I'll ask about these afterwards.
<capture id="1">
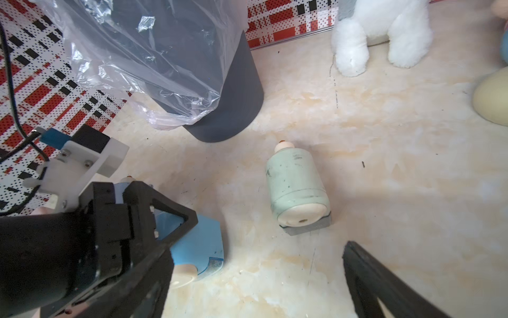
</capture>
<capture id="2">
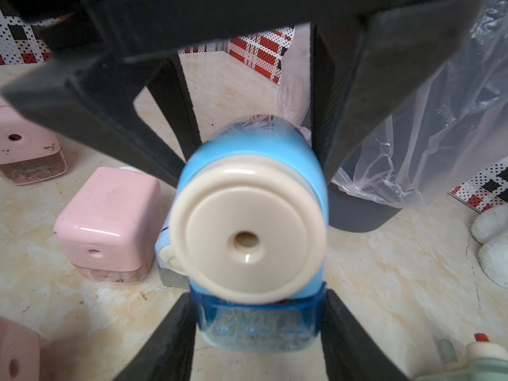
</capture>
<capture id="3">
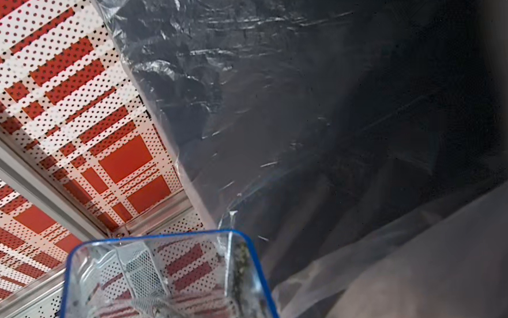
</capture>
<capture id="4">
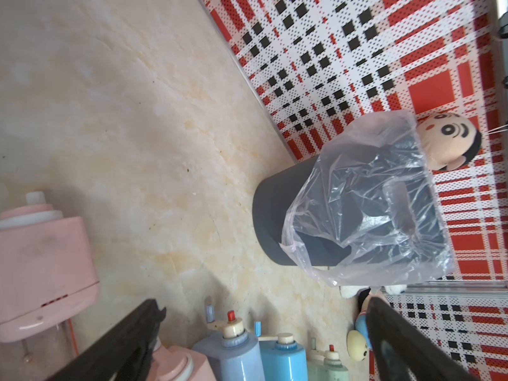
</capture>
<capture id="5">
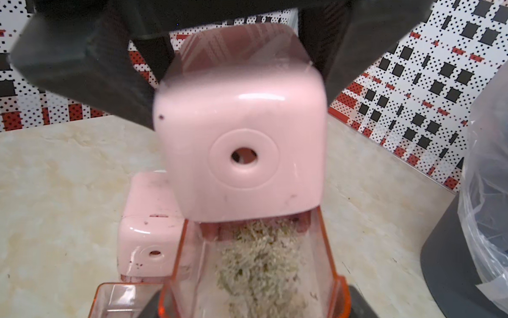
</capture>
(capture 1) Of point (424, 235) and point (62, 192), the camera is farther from point (424, 235).
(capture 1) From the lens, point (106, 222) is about 12.7 cm away.
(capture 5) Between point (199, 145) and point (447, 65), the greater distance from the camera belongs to point (447, 65).
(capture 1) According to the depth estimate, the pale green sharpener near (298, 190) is 16.1 cm from the camera.
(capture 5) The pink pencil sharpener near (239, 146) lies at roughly 8.2 cm from the camera.
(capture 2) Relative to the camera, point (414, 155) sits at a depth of 19.5 cm.
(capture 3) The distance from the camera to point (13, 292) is 61.5 cm.
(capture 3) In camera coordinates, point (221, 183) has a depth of 21.2 cm.
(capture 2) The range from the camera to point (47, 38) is 6.1 cm.
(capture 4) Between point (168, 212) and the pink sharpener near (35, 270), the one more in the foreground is the pink sharpener near (35, 270).
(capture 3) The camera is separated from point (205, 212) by 21.7 cm.
